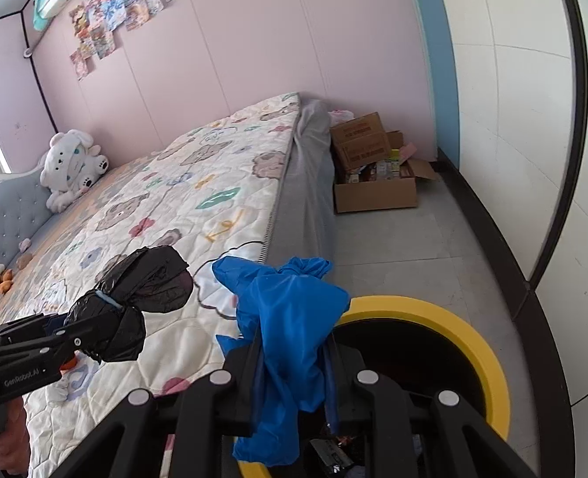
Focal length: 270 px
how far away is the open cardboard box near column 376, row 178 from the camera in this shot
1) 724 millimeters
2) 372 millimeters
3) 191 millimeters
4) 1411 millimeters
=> 4)
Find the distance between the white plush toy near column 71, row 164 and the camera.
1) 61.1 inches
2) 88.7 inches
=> 1)
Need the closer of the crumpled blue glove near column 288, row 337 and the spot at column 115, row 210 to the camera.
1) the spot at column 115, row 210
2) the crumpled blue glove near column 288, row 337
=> 2)
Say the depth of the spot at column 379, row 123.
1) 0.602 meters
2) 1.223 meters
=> 2)
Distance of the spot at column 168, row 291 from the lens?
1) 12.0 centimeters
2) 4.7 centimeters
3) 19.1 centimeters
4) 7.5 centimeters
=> 3)
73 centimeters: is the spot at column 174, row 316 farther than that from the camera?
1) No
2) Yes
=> 1)
